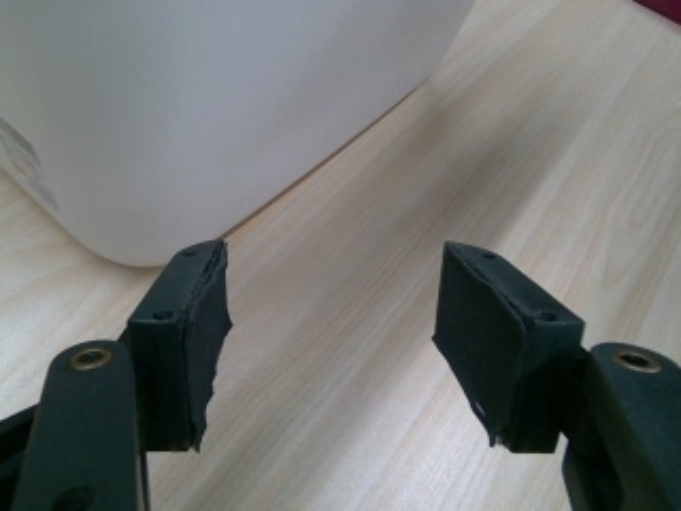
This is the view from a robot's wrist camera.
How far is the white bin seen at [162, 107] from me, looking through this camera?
11.4 cm.
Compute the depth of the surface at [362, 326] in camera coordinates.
19.3 cm.
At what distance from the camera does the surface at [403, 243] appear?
22.2 cm.
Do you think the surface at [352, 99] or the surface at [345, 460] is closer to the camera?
The surface at [345, 460].
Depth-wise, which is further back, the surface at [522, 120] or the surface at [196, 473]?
The surface at [522, 120].
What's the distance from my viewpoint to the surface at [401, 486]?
16.3 cm.
